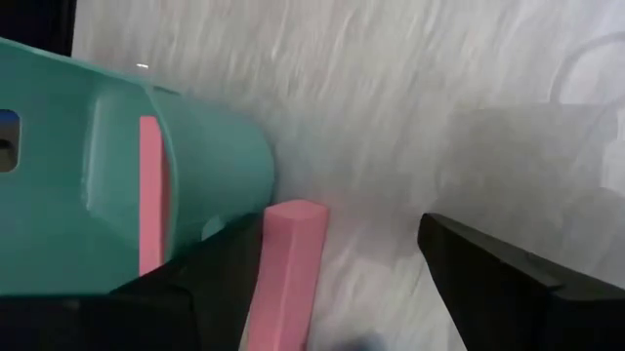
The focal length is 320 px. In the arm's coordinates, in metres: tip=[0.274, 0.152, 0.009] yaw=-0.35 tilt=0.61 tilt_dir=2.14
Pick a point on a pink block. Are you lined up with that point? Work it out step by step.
Pink block: pixel (296, 218)
Going straight down, the gripper lands at: (359, 223)
Error right in the picture ≈ -0.011 m
Error up in the picture ≈ 0.004 m
Picture right, in the arm's axes = (cos(yaw), sin(yaw)) = (cos(-0.35), sin(-0.35)) = (0.939, -0.343)
Picture up, in the arm's axes = (-sin(yaw), cos(yaw)) = (0.343, 0.939)
Move = error right × picture right + error up × picture up = -0.011 × (0.939, -0.343) + 0.004 × (0.343, 0.939) = (-0.009, 0.008) m
Goal = tip + move = (0.274, 0.152) + (-0.009, 0.008) = (0.265, 0.160) m
Distance to move = √((-0.009)² + 0.008²) = 0.012 m
Lined up (within 0.02 m)? 0.012 < 0.02, so yes
